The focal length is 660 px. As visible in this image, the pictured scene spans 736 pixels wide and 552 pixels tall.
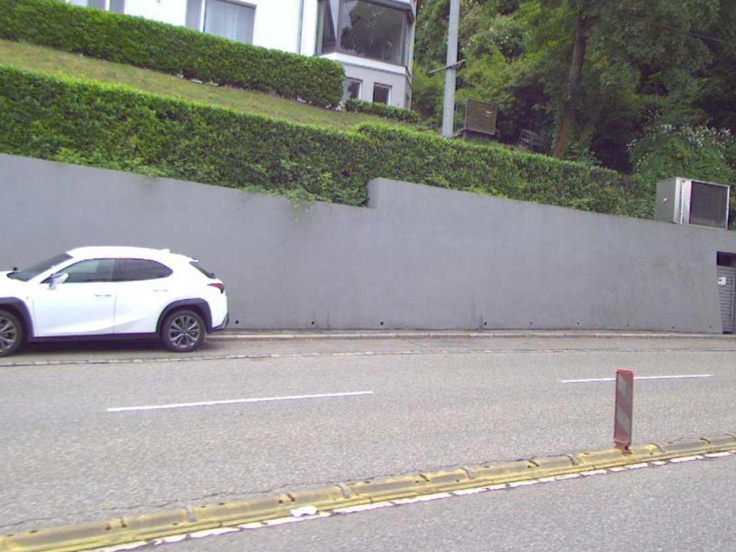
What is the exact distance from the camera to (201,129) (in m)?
13.7

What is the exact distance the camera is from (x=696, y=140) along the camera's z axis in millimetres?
22012

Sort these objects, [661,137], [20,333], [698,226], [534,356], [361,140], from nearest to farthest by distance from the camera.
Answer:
[20,333] → [534,356] → [361,140] → [698,226] → [661,137]

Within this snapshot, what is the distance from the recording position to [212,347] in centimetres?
1063

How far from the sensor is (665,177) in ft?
63.5

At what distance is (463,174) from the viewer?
16.6 metres

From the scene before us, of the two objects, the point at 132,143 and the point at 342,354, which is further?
the point at 132,143

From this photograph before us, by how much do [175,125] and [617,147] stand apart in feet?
68.1

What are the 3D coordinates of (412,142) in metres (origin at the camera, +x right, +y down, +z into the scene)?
(1.07, -3.10, 16.07)

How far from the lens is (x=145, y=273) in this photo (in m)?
10.2

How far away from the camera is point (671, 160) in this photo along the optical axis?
21.7 meters

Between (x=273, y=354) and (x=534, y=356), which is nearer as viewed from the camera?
(x=273, y=354)

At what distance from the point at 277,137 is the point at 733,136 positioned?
17.6 metres

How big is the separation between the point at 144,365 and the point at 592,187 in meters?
13.5

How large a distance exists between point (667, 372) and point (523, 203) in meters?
7.26

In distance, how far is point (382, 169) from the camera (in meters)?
15.6

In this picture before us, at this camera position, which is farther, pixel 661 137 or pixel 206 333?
pixel 661 137

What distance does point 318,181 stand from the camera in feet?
48.9

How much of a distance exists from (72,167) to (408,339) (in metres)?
6.94

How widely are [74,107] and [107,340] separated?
4.66m

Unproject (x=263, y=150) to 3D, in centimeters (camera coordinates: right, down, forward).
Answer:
(-226, -261, 1433)

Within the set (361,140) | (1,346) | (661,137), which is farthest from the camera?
(661,137)

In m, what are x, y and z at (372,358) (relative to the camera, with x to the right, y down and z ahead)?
(0.06, 1.24, 10.43)
